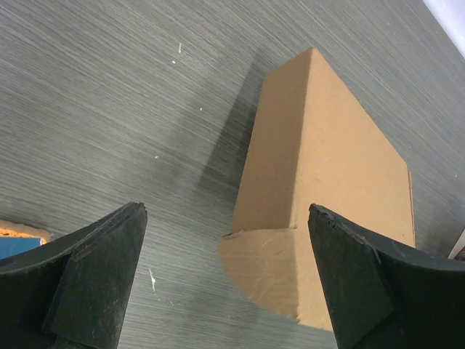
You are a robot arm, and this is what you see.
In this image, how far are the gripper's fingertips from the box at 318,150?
About 0.121 m straight-line.
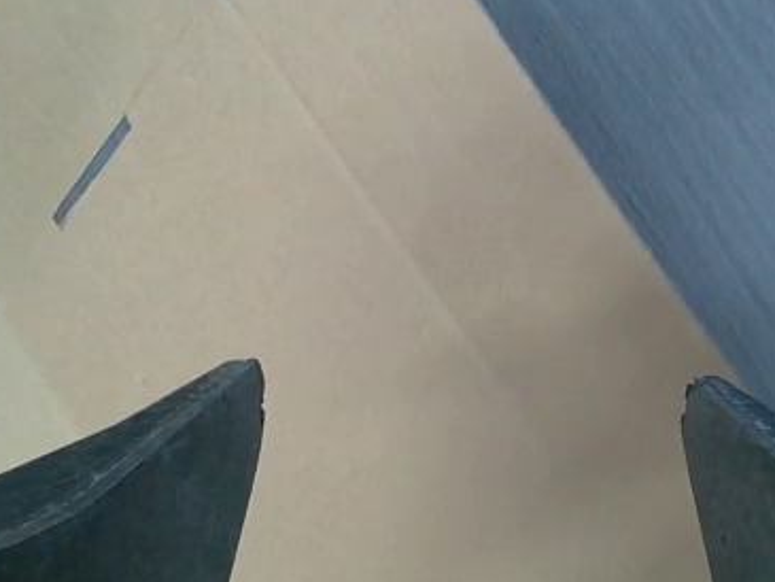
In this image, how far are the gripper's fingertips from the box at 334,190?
About 0.108 m straight-line.
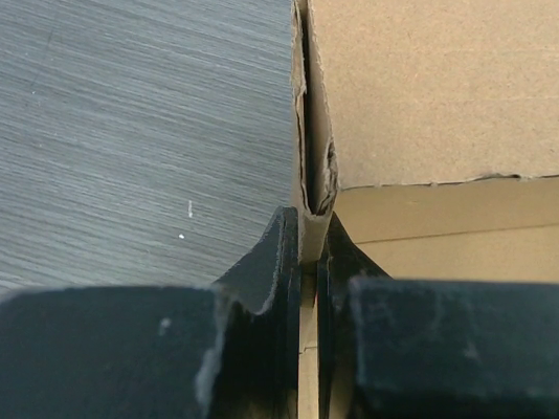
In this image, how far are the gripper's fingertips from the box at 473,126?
About 0.065 m straight-line.
